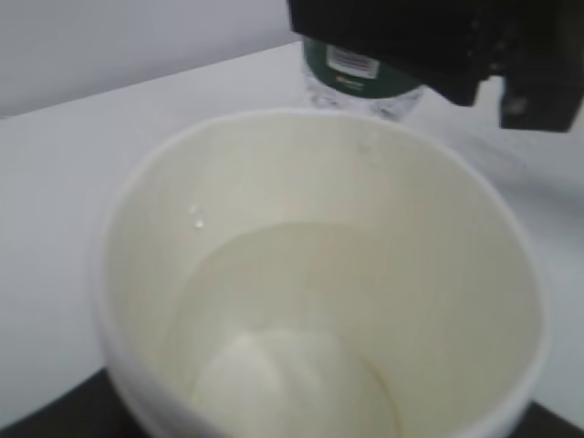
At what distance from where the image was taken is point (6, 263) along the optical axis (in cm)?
21.7

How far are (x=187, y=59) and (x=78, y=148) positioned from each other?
0.434 ft

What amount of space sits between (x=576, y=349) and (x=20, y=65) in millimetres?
358

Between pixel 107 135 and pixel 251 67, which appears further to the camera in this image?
pixel 251 67

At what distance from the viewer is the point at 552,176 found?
0.902ft

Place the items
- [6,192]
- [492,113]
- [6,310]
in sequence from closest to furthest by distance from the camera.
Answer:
[6,310] < [6,192] < [492,113]

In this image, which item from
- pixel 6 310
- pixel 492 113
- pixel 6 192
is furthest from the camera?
pixel 492 113

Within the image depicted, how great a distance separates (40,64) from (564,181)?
35.1 cm

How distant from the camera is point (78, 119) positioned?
322mm

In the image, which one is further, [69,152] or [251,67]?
[251,67]

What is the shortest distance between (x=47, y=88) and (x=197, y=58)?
0.393 feet

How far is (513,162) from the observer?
0.934 ft

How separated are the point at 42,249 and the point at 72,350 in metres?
0.067

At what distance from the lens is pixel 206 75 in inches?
15.00

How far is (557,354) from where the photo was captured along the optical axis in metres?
0.180

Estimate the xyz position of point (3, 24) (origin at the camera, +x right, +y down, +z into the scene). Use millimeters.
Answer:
(-187, -117, 292)

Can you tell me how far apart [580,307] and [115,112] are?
1.013 ft

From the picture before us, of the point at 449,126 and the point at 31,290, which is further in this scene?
the point at 449,126

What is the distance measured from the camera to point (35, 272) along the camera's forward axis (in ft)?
0.697

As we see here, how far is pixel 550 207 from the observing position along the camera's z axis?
0.252 m

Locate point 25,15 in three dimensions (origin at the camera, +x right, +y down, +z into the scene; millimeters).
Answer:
(-176, -124, 298)

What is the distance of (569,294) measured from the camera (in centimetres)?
20.2

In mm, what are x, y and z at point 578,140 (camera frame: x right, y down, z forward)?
(194, -43, 307)
